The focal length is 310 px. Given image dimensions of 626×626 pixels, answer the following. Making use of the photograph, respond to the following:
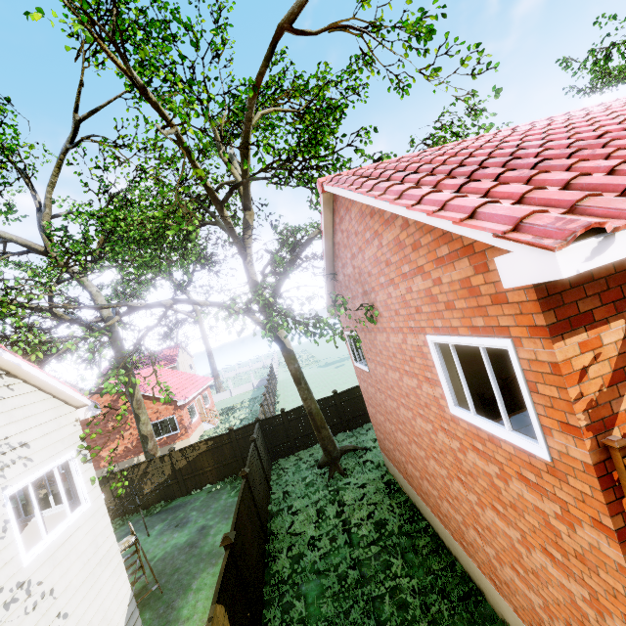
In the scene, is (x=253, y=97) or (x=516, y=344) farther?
(x=253, y=97)

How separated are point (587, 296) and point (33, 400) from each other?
9907mm

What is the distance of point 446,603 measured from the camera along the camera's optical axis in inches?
266

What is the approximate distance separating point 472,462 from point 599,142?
513 centimetres

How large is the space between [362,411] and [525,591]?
1276cm

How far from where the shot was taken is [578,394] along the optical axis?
2939mm

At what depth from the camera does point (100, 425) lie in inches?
942

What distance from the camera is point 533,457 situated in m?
3.70

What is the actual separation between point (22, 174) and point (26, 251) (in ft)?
14.1

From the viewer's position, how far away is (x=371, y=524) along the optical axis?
987 cm

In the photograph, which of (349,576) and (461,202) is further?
(349,576)

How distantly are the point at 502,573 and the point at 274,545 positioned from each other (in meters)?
7.02

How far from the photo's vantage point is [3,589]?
5.22m

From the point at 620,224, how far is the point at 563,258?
53 centimetres

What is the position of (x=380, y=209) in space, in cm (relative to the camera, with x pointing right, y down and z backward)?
(122, -188, -569)

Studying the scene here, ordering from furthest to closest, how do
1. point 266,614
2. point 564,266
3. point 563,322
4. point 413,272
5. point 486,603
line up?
1. point 266,614
2. point 486,603
3. point 413,272
4. point 563,322
5. point 564,266

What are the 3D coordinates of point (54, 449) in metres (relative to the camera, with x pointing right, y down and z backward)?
(-5.87, 3.10, -7.10)

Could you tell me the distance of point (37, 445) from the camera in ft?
22.0

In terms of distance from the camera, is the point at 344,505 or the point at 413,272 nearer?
the point at 413,272

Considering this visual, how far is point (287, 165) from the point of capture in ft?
35.3

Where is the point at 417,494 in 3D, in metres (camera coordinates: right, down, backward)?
(3.12, 5.43, -9.37)

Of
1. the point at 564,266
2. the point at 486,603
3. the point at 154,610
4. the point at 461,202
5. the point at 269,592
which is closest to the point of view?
the point at 564,266

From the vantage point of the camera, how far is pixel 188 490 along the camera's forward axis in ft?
53.8
